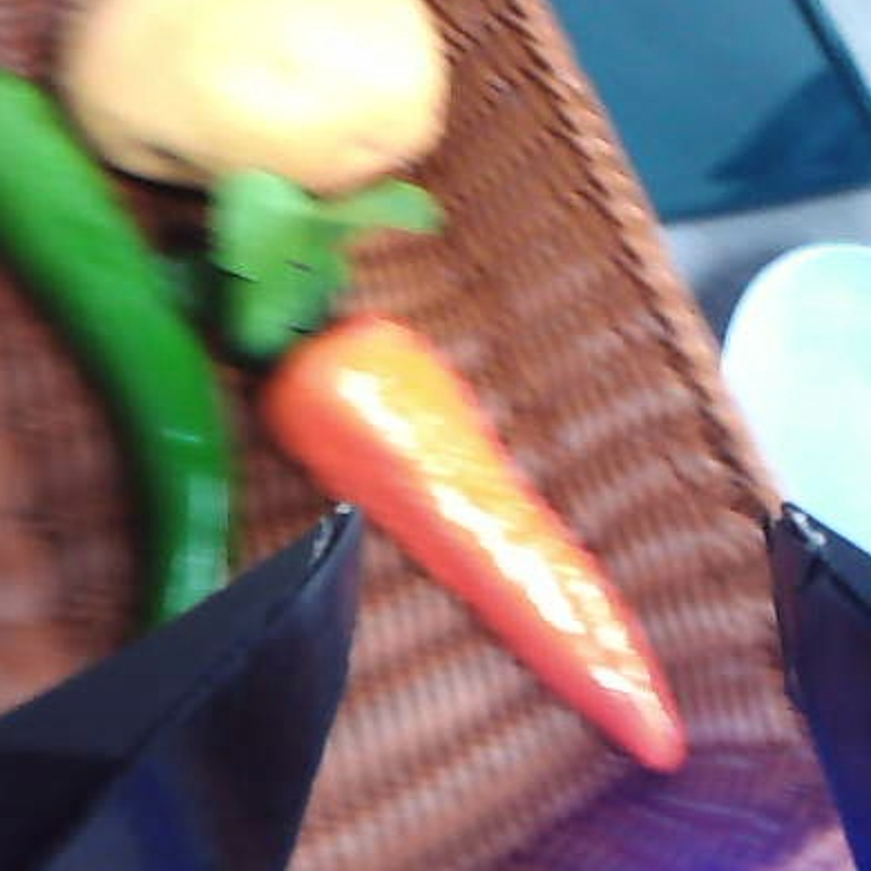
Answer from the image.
Prompt: If the picture were mirrored horizontally, on which side of the green pepper at (x=85, y=293) would the tan-yellow potato at (x=257, y=56) show up, right or left?
Response: Left.

Prompt: Suppose a toss meant for the green pepper at (x=85, y=293) hit the tan-yellow potato at (x=257, y=56) instead. Did it go wide to the right or left of the target, as seen by the camera?
Response: Right.

